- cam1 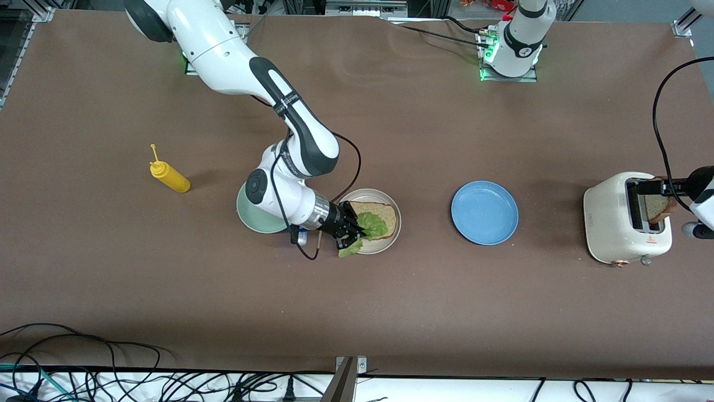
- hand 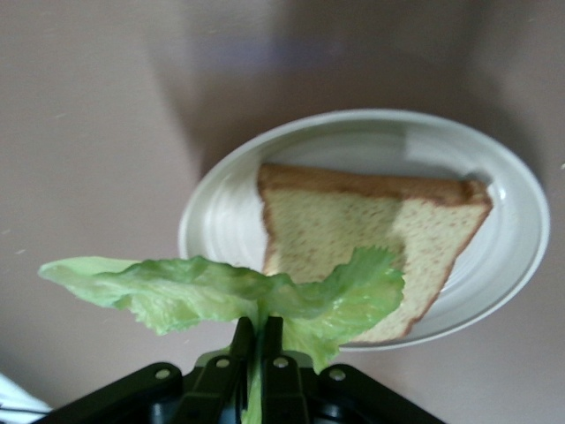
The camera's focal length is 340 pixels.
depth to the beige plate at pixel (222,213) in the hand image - 19.8 centimetres
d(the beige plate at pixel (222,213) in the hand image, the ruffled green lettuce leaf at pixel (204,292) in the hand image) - 6.5 centimetres
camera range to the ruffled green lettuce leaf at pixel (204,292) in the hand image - 14.2 centimetres
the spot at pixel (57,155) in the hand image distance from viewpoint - 19.5 centimetres
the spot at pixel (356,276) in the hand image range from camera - 14.8 centimetres
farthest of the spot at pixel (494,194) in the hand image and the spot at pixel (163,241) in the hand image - the spot at pixel (163,241) in the hand image
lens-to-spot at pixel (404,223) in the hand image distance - 17.6 centimetres
